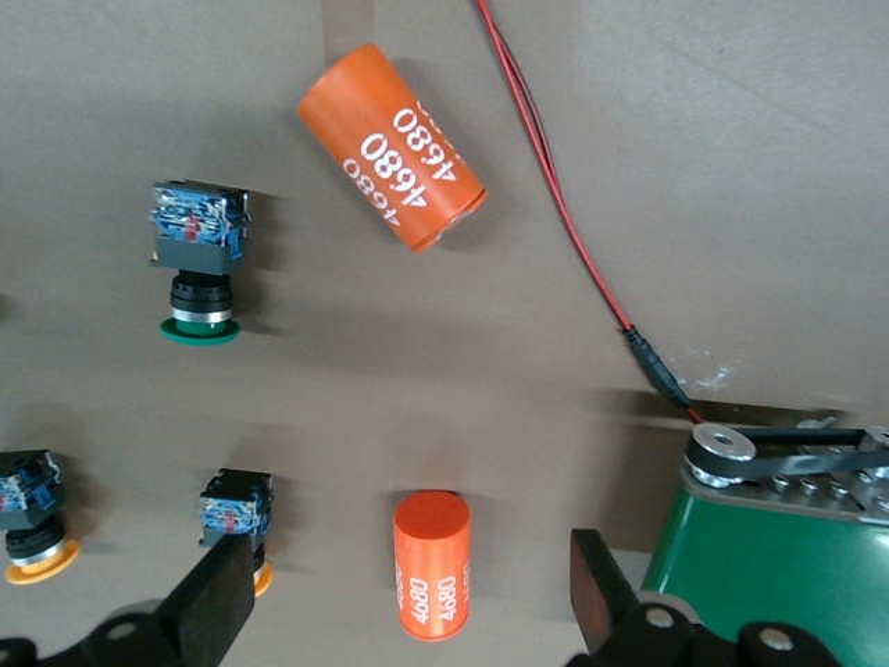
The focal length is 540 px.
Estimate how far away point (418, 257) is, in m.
0.28
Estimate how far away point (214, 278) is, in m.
0.27
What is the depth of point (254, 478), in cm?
33.5
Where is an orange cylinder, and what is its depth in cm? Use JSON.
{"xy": [434, 564], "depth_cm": 30.6}
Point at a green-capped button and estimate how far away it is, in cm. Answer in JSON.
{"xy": [197, 266], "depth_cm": 25.9}
